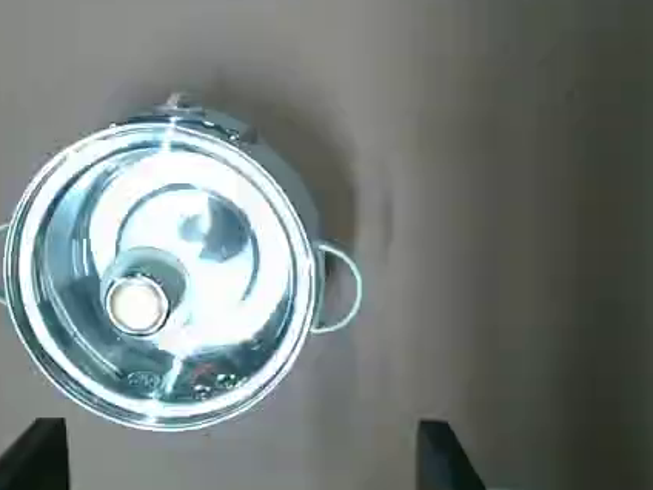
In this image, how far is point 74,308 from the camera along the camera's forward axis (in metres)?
0.506

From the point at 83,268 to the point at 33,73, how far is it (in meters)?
0.202

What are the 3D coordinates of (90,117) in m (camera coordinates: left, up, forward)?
(0.232, 0.125, 0.566)

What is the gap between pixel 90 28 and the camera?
551mm

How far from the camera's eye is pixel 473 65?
555mm

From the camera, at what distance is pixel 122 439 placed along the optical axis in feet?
2.055

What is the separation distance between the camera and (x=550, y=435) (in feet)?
2.031

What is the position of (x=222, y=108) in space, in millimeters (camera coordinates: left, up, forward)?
(100, 131, 565)

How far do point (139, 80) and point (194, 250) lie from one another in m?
0.172

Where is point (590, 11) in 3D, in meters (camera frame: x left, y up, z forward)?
(-0.234, 0.208, 0.546)

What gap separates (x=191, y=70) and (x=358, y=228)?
0.721ft

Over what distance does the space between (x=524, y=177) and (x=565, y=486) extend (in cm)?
31.8

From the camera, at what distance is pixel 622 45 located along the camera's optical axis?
21.68 inches

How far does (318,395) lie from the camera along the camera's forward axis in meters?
0.614

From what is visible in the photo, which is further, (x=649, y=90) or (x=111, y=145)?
(x=649, y=90)

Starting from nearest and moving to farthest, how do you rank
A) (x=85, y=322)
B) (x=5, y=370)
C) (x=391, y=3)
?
(x=85, y=322), (x=391, y=3), (x=5, y=370)

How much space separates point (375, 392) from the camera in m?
0.613

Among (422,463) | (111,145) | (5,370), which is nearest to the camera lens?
(422,463)

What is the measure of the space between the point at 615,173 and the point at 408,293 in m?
0.219

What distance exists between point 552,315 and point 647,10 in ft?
0.945

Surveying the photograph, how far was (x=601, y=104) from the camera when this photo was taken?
56.0 centimetres

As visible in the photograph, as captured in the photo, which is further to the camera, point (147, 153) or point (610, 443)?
point (610, 443)

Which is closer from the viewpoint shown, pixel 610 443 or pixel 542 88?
pixel 542 88
